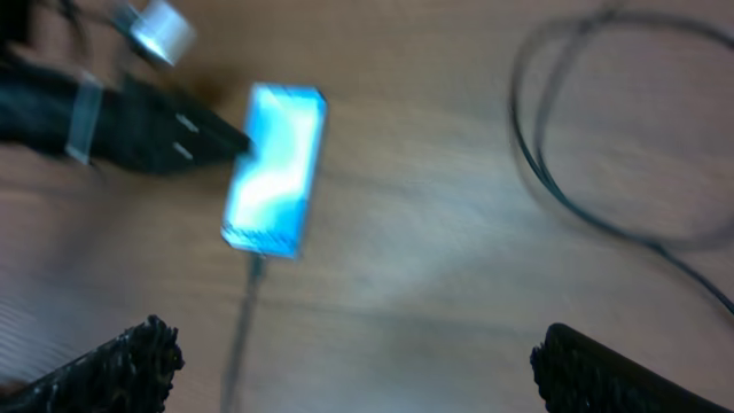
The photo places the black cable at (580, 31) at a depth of 0.327 m.
